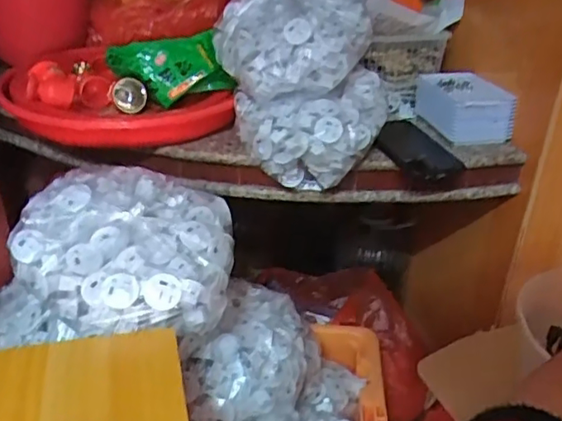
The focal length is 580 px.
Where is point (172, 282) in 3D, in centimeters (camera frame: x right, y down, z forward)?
(-10.0, 6.7, 53.6)

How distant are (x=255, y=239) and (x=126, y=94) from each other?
46.7 cm

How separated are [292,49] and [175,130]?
18.7cm

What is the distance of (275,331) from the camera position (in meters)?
0.68

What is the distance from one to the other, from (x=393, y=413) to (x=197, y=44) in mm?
660

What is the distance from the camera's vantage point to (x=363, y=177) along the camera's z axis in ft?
2.48

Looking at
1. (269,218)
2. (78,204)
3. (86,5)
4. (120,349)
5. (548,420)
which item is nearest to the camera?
(548,420)

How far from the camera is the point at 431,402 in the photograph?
653mm

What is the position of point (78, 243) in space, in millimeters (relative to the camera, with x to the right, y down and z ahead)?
(-192, 32, 556)

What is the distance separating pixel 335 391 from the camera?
2.571 ft

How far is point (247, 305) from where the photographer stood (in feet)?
2.42

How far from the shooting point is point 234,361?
2.118 ft

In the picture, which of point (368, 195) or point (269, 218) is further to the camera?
point (269, 218)

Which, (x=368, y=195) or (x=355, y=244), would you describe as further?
(x=355, y=244)

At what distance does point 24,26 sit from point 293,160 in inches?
20.56

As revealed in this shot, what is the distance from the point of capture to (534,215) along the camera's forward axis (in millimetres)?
807

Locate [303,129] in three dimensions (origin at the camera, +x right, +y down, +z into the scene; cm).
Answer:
(2.7, -9.7, 69.1)

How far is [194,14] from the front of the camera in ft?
2.66

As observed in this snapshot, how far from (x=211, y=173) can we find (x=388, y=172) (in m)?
0.23

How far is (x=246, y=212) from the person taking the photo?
3.554 feet

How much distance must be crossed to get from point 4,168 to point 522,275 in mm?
828

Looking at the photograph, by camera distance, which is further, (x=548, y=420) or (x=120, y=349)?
(x=120, y=349)

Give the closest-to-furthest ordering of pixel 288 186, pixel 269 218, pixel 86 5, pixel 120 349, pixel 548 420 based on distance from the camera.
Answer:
pixel 548 420, pixel 120 349, pixel 288 186, pixel 86 5, pixel 269 218
